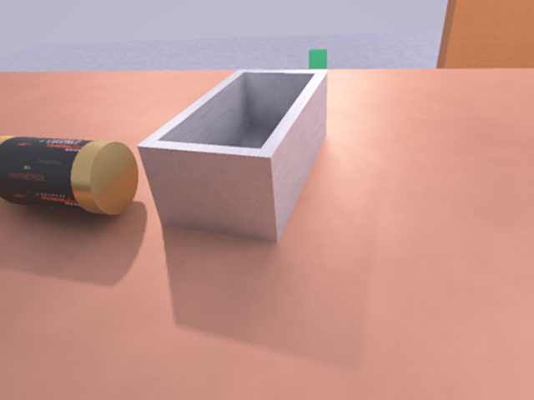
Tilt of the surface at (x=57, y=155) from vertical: 62 deg
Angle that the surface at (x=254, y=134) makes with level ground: 0 deg
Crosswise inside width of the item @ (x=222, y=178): 6.9 cm
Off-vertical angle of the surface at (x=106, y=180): 0 deg
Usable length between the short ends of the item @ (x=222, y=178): 14.9 cm
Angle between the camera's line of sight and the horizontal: 34 deg
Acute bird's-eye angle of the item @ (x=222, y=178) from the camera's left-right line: 72 deg
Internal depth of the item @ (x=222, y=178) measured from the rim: 5.3 cm
